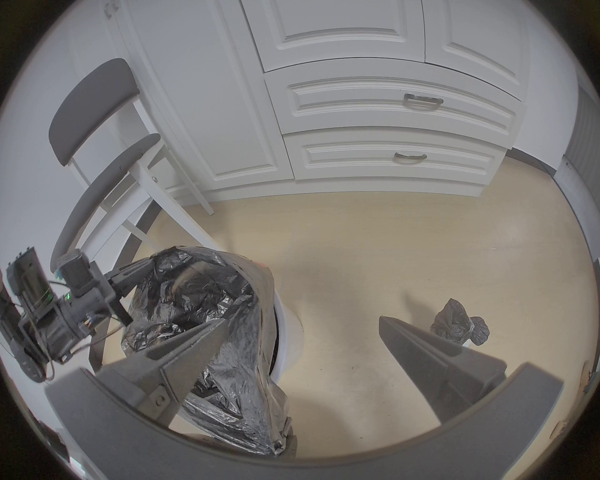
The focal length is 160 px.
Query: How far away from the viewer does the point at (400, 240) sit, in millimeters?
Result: 460 millimeters
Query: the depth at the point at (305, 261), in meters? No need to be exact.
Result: 0.49 meters
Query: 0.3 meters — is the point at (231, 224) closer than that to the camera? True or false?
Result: false
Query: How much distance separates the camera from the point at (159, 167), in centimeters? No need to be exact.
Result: 57 centimeters
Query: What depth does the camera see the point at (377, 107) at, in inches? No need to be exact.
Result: 13 inches
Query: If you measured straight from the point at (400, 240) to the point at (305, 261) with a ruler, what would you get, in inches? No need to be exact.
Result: 12 inches
